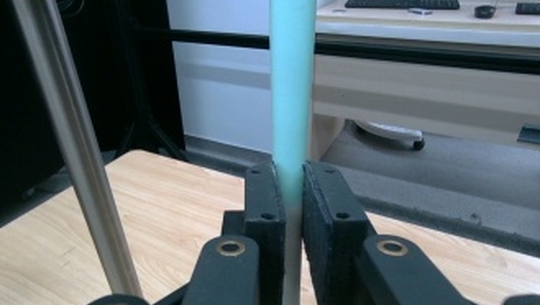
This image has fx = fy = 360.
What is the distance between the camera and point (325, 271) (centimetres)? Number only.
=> 8
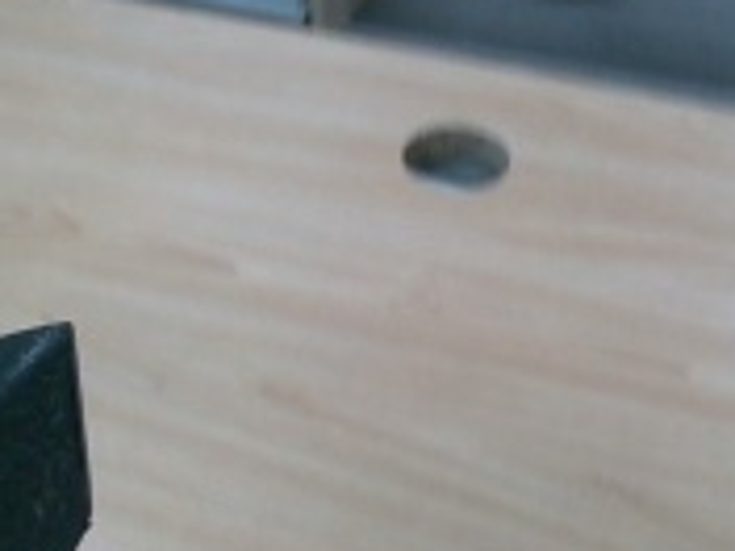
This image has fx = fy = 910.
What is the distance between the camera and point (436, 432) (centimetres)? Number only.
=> 30
